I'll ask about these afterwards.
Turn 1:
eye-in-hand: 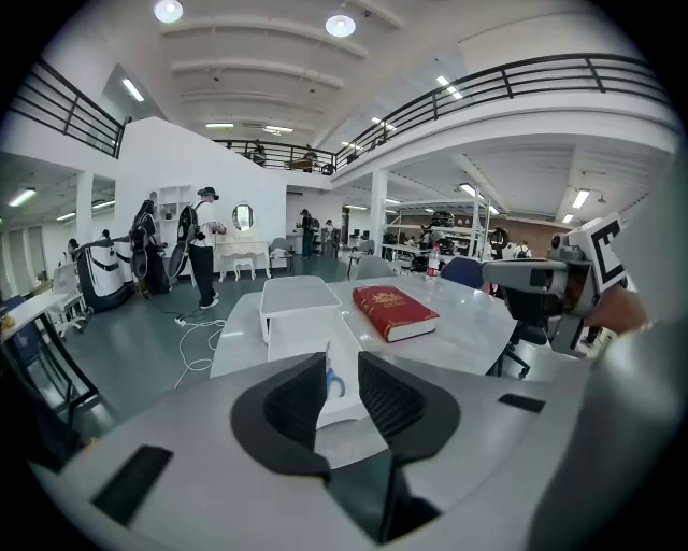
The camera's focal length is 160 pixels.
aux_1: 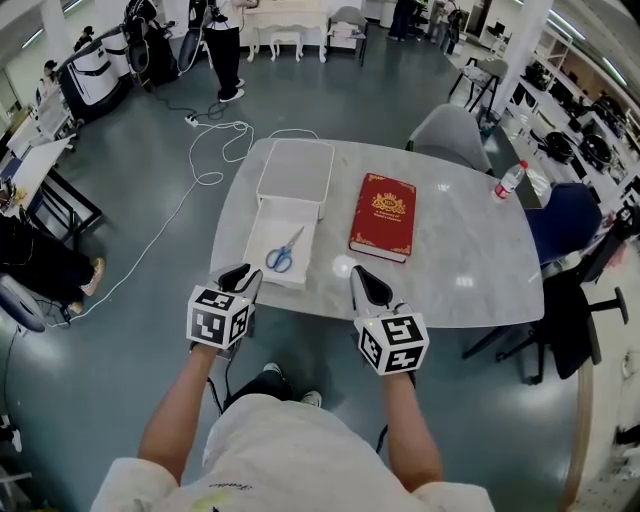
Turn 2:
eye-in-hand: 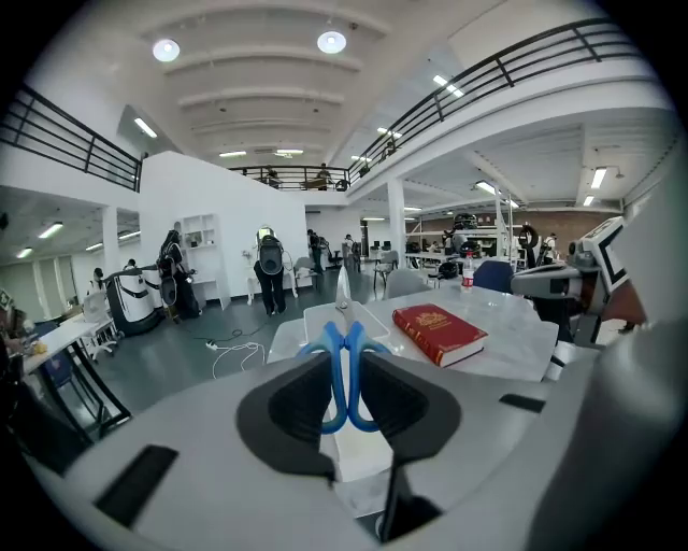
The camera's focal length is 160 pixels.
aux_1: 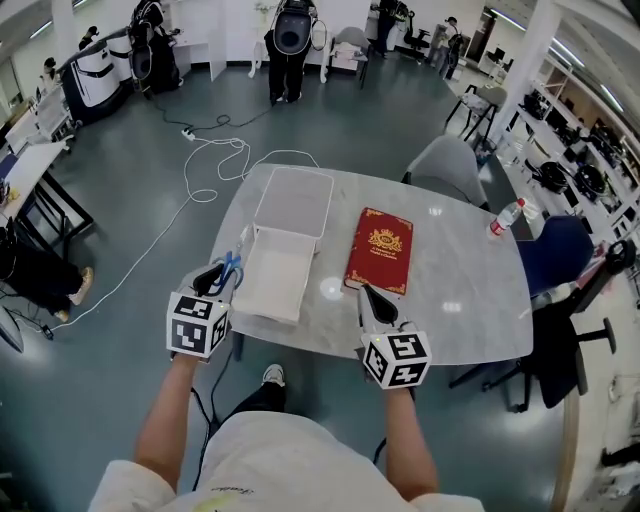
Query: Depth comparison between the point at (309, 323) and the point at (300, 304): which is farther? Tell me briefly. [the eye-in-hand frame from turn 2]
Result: Farther: the point at (300, 304)
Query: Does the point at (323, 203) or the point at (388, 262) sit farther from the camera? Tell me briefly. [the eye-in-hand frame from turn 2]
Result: Probably the point at (323, 203).
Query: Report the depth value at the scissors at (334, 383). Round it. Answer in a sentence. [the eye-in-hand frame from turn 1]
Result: The camera is 26 centimetres from the scissors at (334, 383).
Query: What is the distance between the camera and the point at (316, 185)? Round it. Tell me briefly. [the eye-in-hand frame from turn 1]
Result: Roughly 468 centimetres.
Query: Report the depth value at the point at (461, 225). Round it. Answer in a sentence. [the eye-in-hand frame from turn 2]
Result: I'd estimate 203 centimetres.
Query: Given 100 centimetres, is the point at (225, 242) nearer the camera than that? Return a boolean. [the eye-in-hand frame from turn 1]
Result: False
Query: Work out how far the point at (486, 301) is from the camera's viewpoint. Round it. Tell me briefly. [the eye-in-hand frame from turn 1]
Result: Roughly 63 centimetres.
